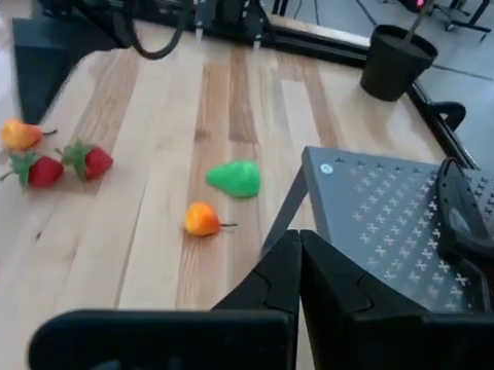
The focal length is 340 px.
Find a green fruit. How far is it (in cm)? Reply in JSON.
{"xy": [234, 176], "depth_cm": 37.1}
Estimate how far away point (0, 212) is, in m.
0.290
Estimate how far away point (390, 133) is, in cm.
55.0
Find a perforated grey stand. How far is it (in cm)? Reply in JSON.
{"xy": [372, 191], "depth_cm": 22.5}
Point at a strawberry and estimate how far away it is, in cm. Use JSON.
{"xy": [39, 170], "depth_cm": 30.4}
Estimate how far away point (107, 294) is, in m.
0.267
